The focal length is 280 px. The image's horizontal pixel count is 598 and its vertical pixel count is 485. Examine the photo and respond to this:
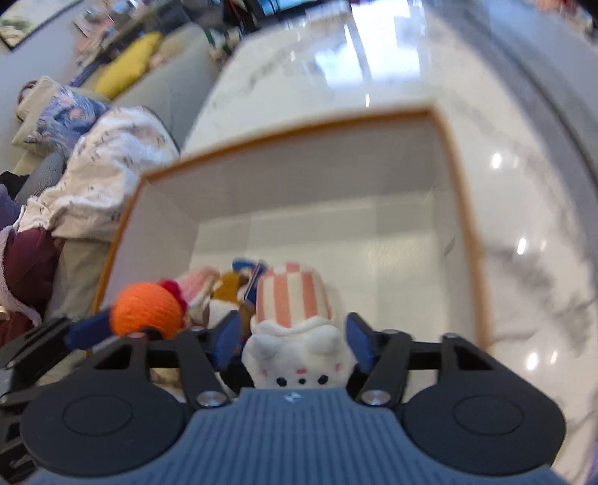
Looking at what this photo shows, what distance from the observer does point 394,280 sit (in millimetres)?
245

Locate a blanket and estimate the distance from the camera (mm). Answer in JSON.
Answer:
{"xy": [105, 168], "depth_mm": 660}

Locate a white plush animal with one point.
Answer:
(299, 358)

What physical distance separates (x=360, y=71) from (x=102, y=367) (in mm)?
530

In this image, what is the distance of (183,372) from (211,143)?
0.481m

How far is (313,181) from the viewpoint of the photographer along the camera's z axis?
268 mm

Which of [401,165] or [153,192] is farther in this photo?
[153,192]

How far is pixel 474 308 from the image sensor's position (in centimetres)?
13.4

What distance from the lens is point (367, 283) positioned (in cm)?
25.4

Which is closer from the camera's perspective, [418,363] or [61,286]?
[418,363]

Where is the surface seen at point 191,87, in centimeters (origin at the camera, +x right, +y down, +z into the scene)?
(-46.9, -74.3, 104.2)

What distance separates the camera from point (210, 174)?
0.271 m

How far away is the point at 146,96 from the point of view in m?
0.909

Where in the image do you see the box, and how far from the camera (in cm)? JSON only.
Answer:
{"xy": [286, 134], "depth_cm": 21.8}

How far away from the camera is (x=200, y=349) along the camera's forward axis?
3.11 inches

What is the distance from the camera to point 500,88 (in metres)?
0.291

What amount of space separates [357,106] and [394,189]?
188 mm

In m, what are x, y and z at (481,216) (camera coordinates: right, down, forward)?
(0.189, -0.035, 0.237)

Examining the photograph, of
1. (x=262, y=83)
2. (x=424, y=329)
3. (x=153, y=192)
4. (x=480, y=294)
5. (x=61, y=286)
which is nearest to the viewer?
(x=480, y=294)

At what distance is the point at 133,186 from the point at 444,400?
0.852 meters
